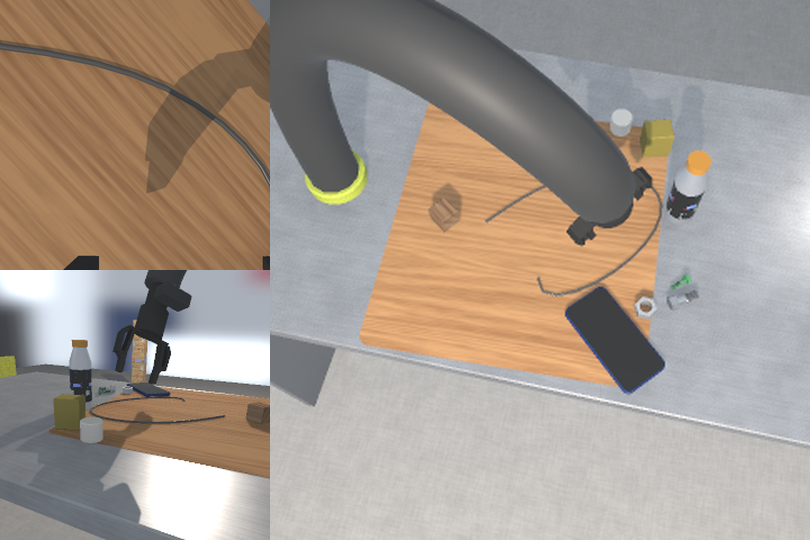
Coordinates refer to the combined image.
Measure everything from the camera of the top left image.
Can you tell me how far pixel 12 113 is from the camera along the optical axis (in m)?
0.200

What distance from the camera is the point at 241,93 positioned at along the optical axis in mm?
238

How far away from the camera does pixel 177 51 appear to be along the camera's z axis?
0.233 m

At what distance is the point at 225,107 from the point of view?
0.233 m

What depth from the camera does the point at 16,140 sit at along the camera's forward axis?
0.647 feet

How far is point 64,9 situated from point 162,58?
0.235 ft

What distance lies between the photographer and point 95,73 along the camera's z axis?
0.216 m

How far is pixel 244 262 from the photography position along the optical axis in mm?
213

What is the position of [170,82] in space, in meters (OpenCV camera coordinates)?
(0.025, -0.037, 0.227)

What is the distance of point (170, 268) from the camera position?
201 millimetres

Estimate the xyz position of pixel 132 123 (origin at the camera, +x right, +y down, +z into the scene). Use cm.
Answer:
(-0.2, -0.8, 21.4)

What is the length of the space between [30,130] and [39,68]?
0.040 m

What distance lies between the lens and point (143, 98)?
0.220 m

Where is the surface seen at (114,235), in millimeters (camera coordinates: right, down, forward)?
(-12, 61, 198)
